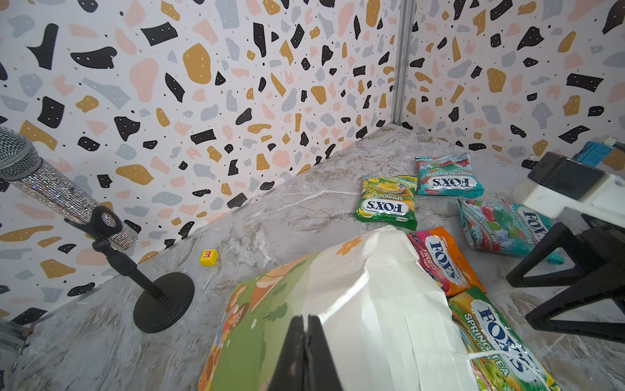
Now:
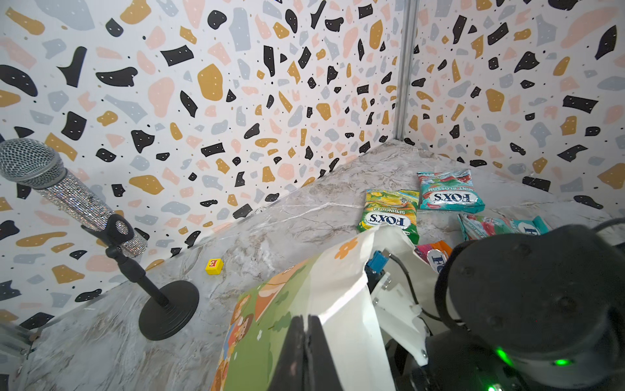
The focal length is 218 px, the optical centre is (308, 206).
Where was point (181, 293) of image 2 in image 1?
[175, 285]
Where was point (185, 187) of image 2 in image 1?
[176, 177]
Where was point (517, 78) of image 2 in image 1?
[520, 56]
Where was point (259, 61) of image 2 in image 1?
[249, 40]
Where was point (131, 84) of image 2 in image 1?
[110, 66]
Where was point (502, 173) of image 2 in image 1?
[501, 156]
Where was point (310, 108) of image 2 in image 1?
[304, 91]
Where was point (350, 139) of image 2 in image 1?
[347, 124]
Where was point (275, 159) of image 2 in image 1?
[269, 146]
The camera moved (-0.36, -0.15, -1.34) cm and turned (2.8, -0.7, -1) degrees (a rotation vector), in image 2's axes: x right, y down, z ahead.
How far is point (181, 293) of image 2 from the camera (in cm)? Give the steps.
Same point in image 1: (175, 285)
Lens distortion: small
Corrected for the turn = (175, 285) rotated by (-2.8, 0.7, 1) degrees = (175, 294)
Shift in x = 175 − 181 = -6 px, too small to triangulate
Depth by eye ≈ 46.3 cm
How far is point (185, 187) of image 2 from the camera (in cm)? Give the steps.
Same point in image 1: (176, 177)
Lens distortion: small
Corrected for the turn = (176, 177) rotated by (-2.8, 0.7, 1) degrees = (181, 186)
Shift in x = 181 − 185 = -4 px, too small to triangulate
Depth by eye ≈ 54.0 cm
